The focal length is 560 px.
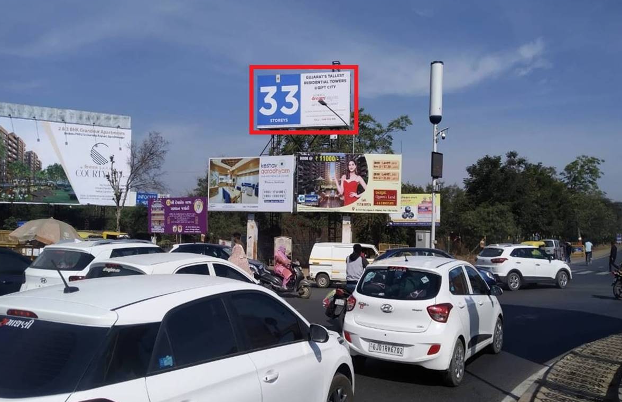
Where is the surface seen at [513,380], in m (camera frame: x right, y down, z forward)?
(2.92, 2.59, 8.10)

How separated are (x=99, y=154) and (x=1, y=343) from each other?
177 ft

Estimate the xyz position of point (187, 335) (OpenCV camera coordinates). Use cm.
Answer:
(-82, 89, 373)

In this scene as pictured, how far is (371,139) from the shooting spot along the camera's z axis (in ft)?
170

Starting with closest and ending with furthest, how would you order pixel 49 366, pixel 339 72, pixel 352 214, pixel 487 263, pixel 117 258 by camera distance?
pixel 49 366 → pixel 117 258 → pixel 487 263 → pixel 339 72 → pixel 352 214

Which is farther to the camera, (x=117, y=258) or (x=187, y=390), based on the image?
(x=117, y=258)

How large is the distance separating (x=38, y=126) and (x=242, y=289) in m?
54.7

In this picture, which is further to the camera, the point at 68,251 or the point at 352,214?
the point at 352,214

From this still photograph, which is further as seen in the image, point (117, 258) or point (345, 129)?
point (345, 129)

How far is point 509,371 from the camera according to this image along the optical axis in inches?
340

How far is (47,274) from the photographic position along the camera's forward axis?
1111cm

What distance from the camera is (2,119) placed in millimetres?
51641

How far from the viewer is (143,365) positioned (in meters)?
3.32

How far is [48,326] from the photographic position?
3.31 metres

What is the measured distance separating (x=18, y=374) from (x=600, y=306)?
16.9 meters

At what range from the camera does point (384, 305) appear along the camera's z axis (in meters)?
7.79

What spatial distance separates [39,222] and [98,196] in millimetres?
30127

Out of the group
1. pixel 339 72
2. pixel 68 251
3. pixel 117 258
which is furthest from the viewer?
pixel 339 72

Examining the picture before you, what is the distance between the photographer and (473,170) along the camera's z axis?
51.9 m

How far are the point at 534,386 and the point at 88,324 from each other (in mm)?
6268

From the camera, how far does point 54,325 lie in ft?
10.9

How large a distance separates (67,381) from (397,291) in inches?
218

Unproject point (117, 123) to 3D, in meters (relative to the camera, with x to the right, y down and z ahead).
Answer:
(-18.83, -7.49, 54.78)
